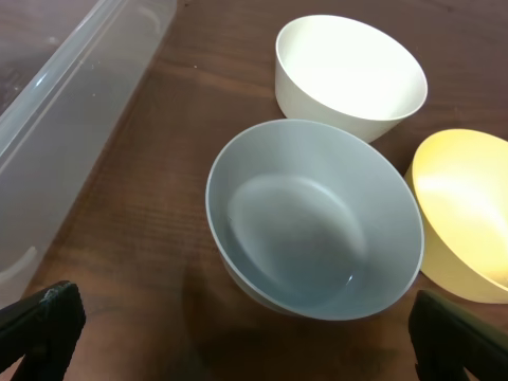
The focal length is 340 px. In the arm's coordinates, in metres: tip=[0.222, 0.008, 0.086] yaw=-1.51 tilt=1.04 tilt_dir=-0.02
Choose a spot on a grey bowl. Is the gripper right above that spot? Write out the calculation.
Grey bowl: pixel (313, 217)
Where the gripper would land: (212, 367)
Gap right in the image ≈ 0.064 m
Gap up in the image ≈ 0.093 m
Image right, in the arm's axes = (cos(yaw), sin(yaw)) = (cos(-1.51), sin(-1.51)) = (0.061, -0.998)
Image up, in the arm's axes = (-sin(yaw), cos(yaw)) = (0.998, 0.061)
Move = gap right · image right + gap up · image up = 0.064 · (0.061, -0.998) + 0.093 · (0.998, 0.061) = (0.097, -0.058) m
Goal = tip + move = (0.222, 0.008) + (0.097, -0.058) = (0.319, -0.050) m
Length of the move = √(0.097² + (-0.058)²) = 0.113 m
Lined up (within 0.02 m)? 0.113 ≥ 0.02, so no
